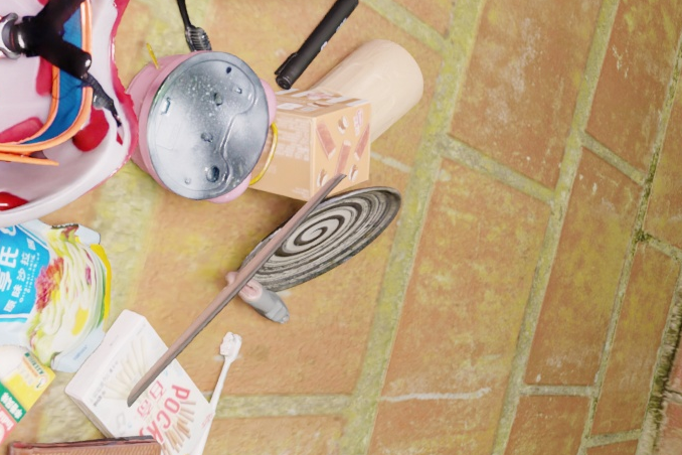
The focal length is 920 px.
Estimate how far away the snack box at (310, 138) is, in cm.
84.3
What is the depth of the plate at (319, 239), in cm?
87.8
